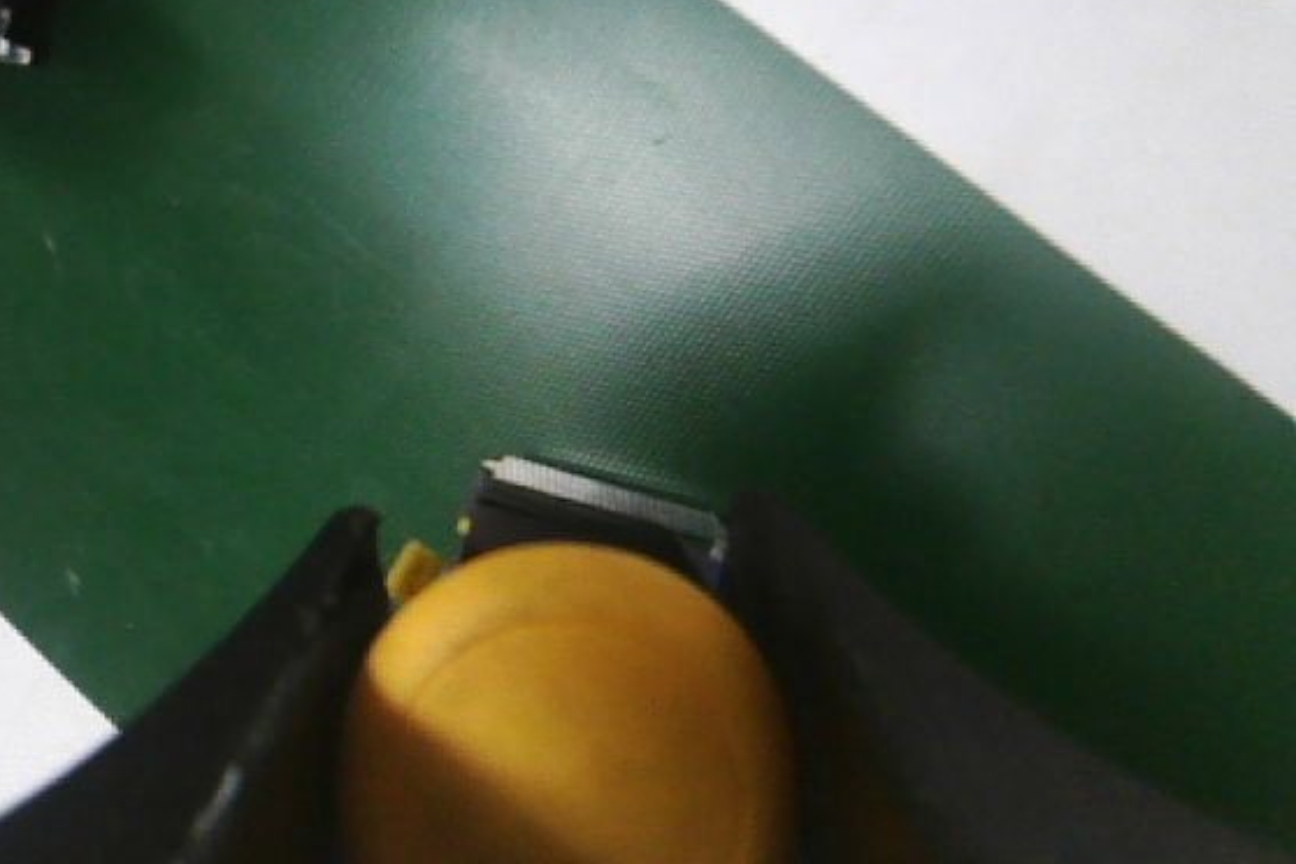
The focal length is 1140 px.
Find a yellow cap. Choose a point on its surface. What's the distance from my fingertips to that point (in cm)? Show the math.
Where the fingertips would meet: at (574, 593), depth ≈ 11.7 cm
Yellow cap: at (560, 707), depth ≈ 8.8 cm
Ahead = object depth − fingertip depth = 8.8 − 11.7 = -2.9 cm
Right of the fingertips ≈ -0.2 cm
Down from the fingertips ≈ 0.1 cm
Distance = √(ahead² + right² + down²) = √((-2.9)² + (-0.2)² + 0.1²) = 2.9 cm
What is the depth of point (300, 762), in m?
0.08
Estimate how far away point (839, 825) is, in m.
0.08
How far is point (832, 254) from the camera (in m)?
0.17
